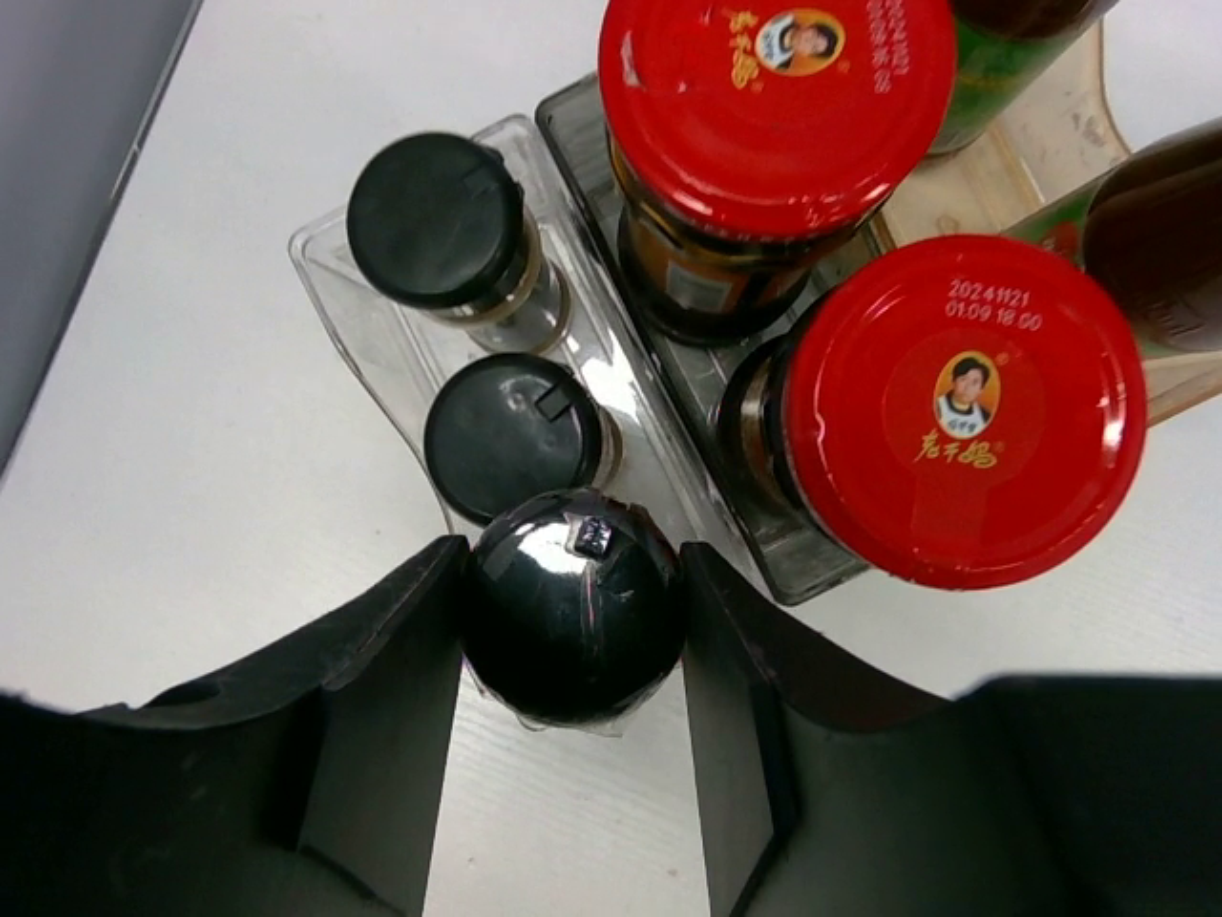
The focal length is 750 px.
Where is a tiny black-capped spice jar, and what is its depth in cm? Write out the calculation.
Position in the image: (443, 234)
Opposite edges: (429, 314), (505, 171)
Apparent span = sqrt((505 - 429)^2 + (314 - 171)^2) = 162 px
True span ≈ 3.7 cm
Distance = focal length * true span / apparent span = 750 * 3.7 / 162 = 17.1 cm
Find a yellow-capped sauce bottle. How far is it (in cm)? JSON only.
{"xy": [1012, 39], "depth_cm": 18.2}
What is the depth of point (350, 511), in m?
0.280
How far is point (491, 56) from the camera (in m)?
0.277
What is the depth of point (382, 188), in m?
0.169
